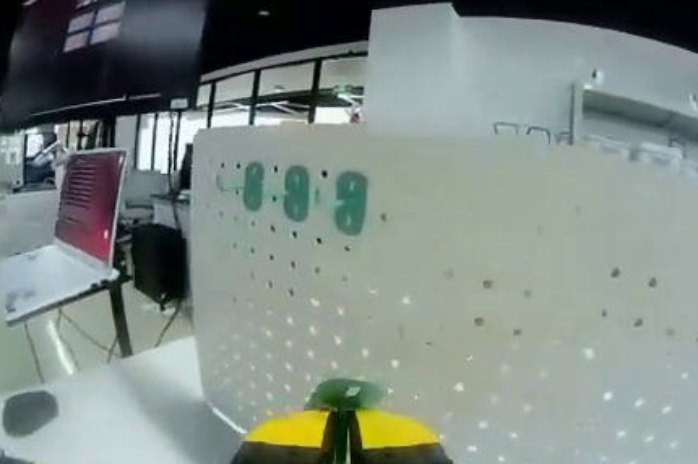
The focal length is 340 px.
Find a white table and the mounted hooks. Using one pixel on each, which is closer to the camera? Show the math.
White table: at (122, 417), depth ≈ 36.1 cm
Mounted hooks: at (299, 192), depth ≈ 26.8 cm
Depths: 26.8 < 36.1
Closer: mounted hooks
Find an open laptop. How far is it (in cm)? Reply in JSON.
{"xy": [65, 239], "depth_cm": 63.1}
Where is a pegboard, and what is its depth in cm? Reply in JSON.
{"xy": [560, 320], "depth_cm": 17.0}
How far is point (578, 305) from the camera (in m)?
0.16
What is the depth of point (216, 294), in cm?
36.1
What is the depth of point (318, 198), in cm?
25.9
